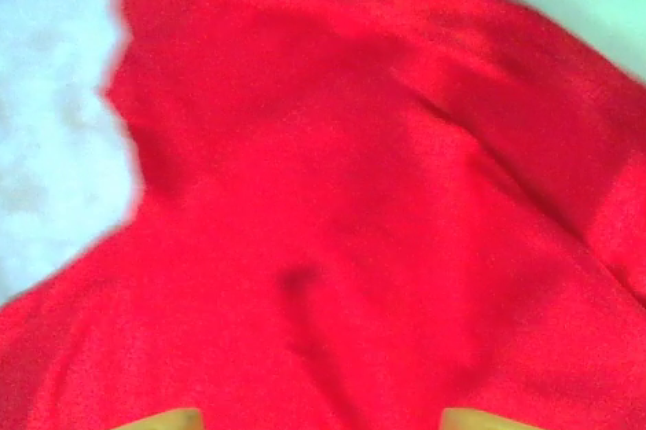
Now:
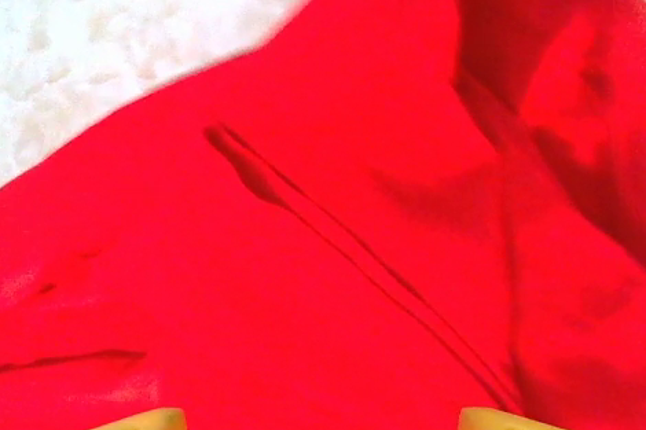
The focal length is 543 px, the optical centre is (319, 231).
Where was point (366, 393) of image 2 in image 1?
[433, 417]
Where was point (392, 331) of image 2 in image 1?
[438, 361]
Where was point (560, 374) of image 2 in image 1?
[579, 360]
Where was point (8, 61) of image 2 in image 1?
[72, 221]
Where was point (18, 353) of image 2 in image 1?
out of view
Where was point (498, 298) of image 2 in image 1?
[512, 313]
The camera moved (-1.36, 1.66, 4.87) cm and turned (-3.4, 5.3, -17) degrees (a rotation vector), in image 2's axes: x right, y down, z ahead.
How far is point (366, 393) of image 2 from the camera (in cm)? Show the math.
Match in image 1: (433, 417)
Lens distortion: small
With the camera's turn undone = (433, 417) rotated by (3.4, -5.3, 17) degrees = (328, 397)
Disparity in x = 328 − 366 = -38 px
Pixels from centre = 328 − 319 = 9 px
Depth = (focal length × move right − pixels from centre × move ahead) ÷ disparity = (543 × (-1.36) − 9 × 4.87) ÷ (-38) = (-738.48 − 43.83) ÷ (-38) = -782.31 ÷ (-38) = 20.6 cm
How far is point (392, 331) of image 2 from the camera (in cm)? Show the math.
Match in image 1: (438, 361)
Lens distortion: small
With the camera's turn undone = (438, 361) rotated by (3.4, -5.3, 17) degrees = (349, 347)
Disparity in x = 349 − 392 = -43 px
Pixels from centre = 349 − 319 = 30 px
Depth = (focal length × move right − pixels from centre × move ahead) ÷ disparity = (543 × (-1.36) − 30 × 4.87) ÷ (-43) = (-738.48 − 146.1) ÷ (-43) = -884.58 ÷ (-43) = 20.6 cm
